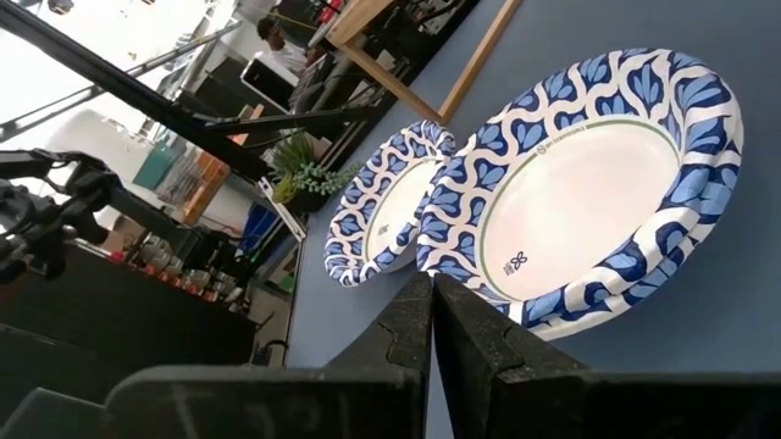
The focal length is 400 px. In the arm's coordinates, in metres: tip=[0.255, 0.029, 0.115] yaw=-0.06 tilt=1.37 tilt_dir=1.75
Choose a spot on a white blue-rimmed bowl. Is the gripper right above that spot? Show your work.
White blue-rimmed bowl: at (372, 229)
Spot straight below the gripper: (667, 431)
Offset right in the picture ≈ -0.171 m
Offset up in the picture ≈ 0.261 m
Picture right, in the arm's axes = (cos(yaw), sin(yaw)) = (cos(-0.06), sin(-0.06)) = (0.998, -0.060)
Picture up, in the arm's axes = (-sin(yaw), cos(yaw)) = (0.060, 0.998)
Move = offset right × picture right + offset up × picture up = -0.171 × (0.998, -0.060) + 0.261 × (0.060, 0.998) = (-0.155, 0.271) m
Target = tip + move = (0.255, 0.029) + (-0.155, 0.271) = (0.100, 0.300) m
Distance to move = √((-0.155)² + 0.271²) = 0.312 m
Lined up (within 0.02 m)? 0.312 ≥ 0.02, so no
